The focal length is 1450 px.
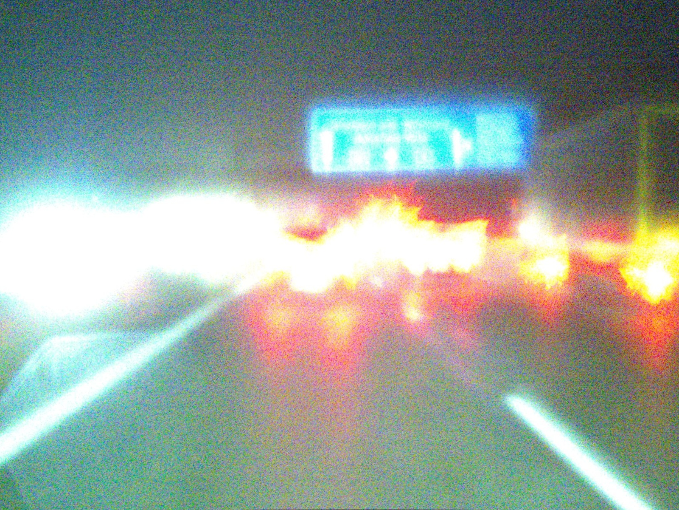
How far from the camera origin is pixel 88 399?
43.0 ft

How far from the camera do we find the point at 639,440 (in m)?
10.6

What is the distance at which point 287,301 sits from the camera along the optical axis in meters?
28.5

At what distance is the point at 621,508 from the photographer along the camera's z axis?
8.23 metres

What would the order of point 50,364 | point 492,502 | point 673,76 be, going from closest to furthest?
point 492,502 → point 50,364 → point 673,76

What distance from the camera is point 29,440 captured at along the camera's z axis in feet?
34.6

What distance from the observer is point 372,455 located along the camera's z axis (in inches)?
373

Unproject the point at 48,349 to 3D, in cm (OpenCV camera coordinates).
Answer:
(-316, 102, 1583)

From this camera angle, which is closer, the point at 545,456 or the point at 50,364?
the point at 545,456

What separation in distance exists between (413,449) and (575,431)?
1453mm

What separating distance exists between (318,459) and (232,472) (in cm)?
89

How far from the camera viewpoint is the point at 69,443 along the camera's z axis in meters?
10.2

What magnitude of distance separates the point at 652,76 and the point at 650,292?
380 cm

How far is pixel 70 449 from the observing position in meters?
10.0

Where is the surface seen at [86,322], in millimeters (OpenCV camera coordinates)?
(-3285, 872, 18921)

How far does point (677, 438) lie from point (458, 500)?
9.86 ft

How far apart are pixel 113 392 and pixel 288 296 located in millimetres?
14472

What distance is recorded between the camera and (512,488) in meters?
8.68

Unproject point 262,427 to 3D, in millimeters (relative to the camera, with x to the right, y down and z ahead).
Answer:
(-604, 1332, 11349)

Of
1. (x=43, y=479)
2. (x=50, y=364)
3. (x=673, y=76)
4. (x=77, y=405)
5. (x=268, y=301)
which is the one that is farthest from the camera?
(x=268, y=301)

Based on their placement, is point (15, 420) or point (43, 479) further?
point (15, 420)

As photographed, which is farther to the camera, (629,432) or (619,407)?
(619,407)

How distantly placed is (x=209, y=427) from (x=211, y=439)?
1.72ft
